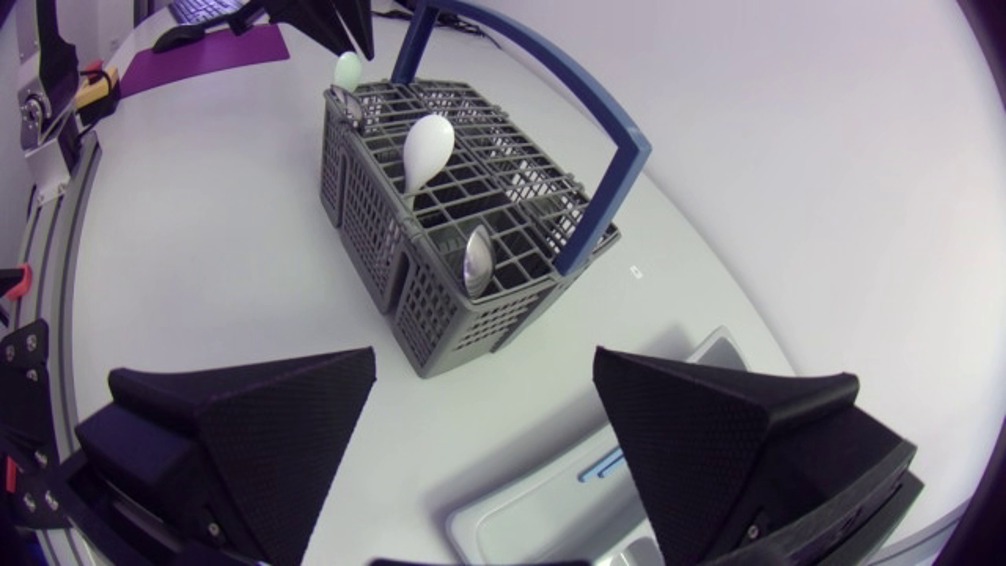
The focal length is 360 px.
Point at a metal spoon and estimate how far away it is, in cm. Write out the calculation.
Pixel: (477, 258)
Edge pixels: (478, 225), (478, 296)
Span in pixels = 296 - 225 = 71 px
Real span ~ 3.4 cm
Distance from the camera = focal length * real span / span in pixels = 360 * 3.4 / 71 = 17.2 cm
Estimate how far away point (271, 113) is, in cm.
37.5
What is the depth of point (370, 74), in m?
0.52
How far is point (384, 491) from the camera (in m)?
0.20
